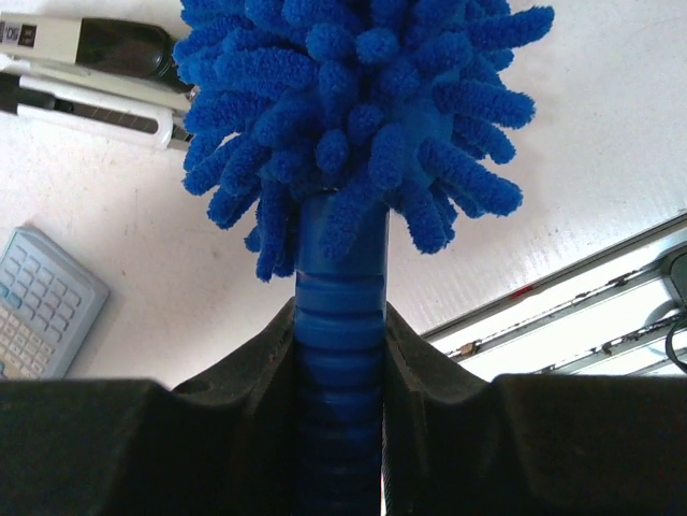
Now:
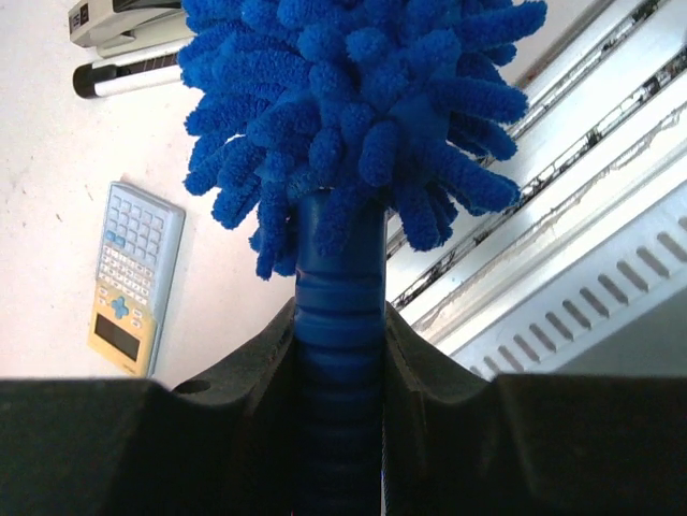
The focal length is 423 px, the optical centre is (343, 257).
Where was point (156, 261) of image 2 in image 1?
[60, 339]
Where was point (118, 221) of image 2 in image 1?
[17, 277]
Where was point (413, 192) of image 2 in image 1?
moved
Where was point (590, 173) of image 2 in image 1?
hidden
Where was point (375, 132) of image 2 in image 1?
moved
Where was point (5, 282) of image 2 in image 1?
out of view
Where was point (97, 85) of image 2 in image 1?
[22, 106]
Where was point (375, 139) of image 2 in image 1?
moved
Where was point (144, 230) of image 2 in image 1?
[52, 300]
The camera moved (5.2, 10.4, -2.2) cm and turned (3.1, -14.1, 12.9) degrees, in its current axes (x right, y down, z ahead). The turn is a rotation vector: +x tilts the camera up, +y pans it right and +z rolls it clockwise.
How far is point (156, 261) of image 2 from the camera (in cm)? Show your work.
Same point in image 1: (60, 339)
Lens distortion: small
Corrected for the turn = (60, 339) rotated by (-3.1, 14.1, -12.9) degrees = (212, 397)
Parallax in y = 397 - 261 = 136 px
Pixels from centre = 397 - 257 = 140 px
Depth = (focal length × move down - pixels from centre × move ahead) / parallax = (423 × 10.4 - 140 × (-2.2)) / 136 = (4399.2 - (-308)) / 136 = 4707.2 / 136 = 34.6 cm
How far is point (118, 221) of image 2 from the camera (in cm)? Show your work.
Same point in image 1: (17, 277)
Lens distortion: small
Corrected for the turn = (17, 277) rotated by (-3.1, 14.1, -12.9) degrees = (169, 348)
Parallax in y = 348 - 221 = 127 px
Pixels from centre = 348 - 257 = 91 px
Depth = (focal length × move down - pixels from centre × move ahead) / parallax = (423 × 10.4 - 91 × (-2.2)) / 127 = (4399.2 - (-200.2)) / 127 = 4599.4 / 127 = 36.2 cm
